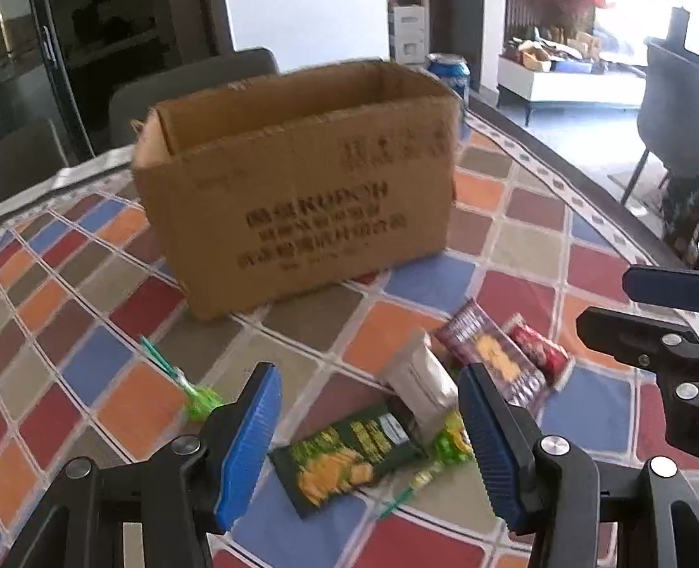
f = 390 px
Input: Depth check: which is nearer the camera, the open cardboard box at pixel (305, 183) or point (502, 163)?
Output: Going with the open cardboard box at pixel (305, 183).
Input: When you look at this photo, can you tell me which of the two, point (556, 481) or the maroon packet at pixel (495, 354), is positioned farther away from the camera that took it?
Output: The maroon packet at pixel (495, 354) is the farther one.
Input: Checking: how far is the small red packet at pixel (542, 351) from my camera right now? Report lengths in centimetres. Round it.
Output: 25 cm, roughly.
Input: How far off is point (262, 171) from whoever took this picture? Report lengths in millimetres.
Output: 235 mm.
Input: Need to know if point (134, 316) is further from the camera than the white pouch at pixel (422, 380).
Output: Yes.
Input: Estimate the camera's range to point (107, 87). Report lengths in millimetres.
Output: It's about 2512 mm away.
